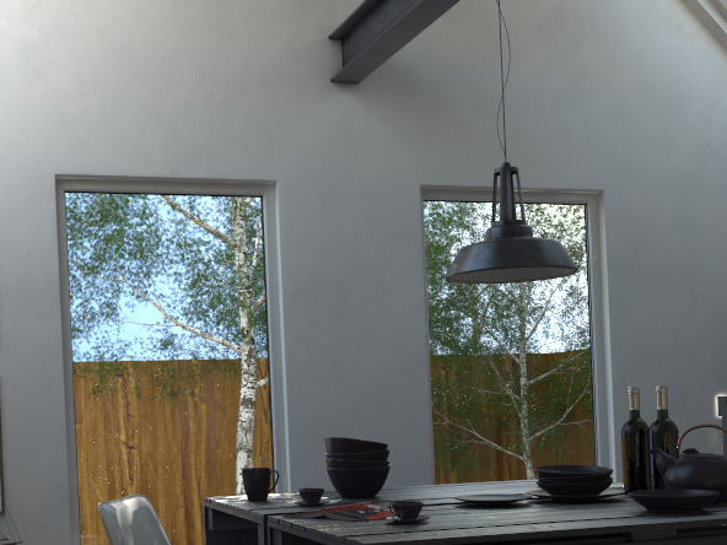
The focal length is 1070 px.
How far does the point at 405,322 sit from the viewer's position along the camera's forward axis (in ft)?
16.5

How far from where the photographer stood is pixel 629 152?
5.58m

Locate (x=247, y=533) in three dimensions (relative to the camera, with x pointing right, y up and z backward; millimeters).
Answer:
(-431, -954, -3844)

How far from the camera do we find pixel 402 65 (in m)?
5.18

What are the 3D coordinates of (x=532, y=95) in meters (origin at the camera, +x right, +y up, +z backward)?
(0.80, 0.83, -5.42)

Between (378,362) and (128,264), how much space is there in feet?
3.98

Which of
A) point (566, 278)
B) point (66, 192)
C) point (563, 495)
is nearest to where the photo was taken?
point (563, 495)

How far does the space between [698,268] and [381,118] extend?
182 centimetres

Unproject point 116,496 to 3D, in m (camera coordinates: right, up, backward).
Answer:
(-1.08, -0.96, -4.50)

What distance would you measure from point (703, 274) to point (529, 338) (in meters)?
1.00

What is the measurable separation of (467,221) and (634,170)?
3.03 feet

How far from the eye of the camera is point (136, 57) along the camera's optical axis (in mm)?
4709

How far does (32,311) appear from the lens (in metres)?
4.39

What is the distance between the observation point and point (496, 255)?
3.47 m

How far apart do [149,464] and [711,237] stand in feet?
10.1

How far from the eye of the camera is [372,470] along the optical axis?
142 inches

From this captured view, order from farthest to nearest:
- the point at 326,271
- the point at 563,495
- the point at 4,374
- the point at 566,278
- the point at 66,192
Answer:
1. the point at 566,278
2. the point at 326,271
3. the point at 66,192
4. the point at 4,374
5. the point at 563,495

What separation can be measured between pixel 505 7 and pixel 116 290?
2.33 meters

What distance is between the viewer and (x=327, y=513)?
2.94 metres

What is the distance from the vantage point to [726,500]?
10.2 ft

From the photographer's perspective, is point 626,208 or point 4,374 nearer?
point 4,374

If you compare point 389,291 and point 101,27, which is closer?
point 101,27
